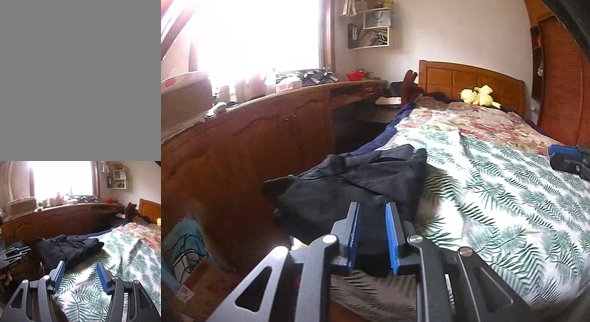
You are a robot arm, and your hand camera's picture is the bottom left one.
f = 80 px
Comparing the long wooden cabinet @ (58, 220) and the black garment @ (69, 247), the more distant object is the long wooden cabinet.
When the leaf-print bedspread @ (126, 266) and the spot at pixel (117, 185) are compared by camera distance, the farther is the spot at pixel (117, 185).
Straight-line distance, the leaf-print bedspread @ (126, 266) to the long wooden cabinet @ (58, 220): 87.0 cm.
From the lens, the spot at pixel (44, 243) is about 39.8 cm away.
